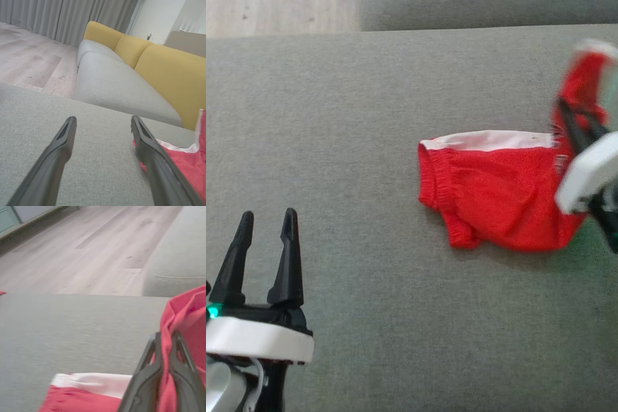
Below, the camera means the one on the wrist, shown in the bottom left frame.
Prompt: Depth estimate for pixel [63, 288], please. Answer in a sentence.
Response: The camera is 1.33 m from pixel [63, 288].

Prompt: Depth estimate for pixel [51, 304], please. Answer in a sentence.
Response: The camera is 0.45 m from pixel [51, 304].

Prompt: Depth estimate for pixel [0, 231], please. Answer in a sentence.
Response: The camera is 2.17 m from pixel [0, 231].

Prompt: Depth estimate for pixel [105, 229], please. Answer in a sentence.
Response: The camera is 2.02 m from pixel [105, 229].

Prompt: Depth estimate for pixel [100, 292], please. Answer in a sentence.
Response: The camera is 1.17 m from pixel [100, 292].

